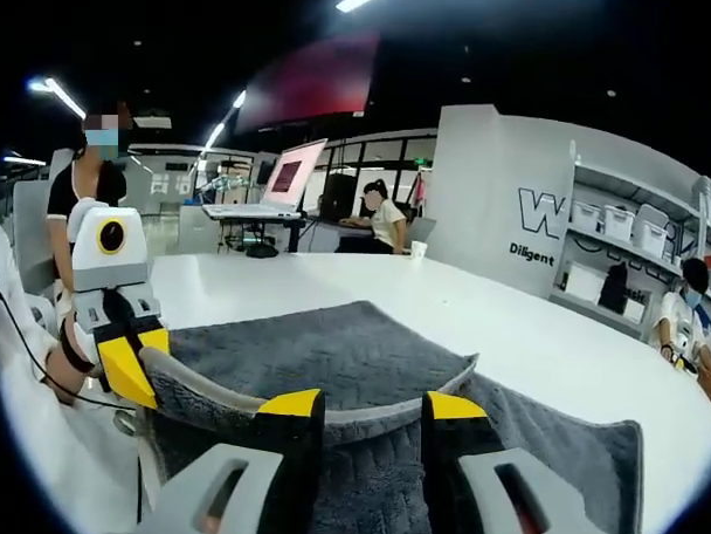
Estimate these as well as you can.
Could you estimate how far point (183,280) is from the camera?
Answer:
0.392m
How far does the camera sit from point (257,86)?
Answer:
0.723m
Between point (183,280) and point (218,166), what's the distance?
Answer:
5.567m
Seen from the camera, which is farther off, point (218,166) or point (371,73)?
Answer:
point (218,166)
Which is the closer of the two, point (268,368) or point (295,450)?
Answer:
point (295,450)
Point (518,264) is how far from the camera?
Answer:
2.259m
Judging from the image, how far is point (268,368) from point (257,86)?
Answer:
1.007m
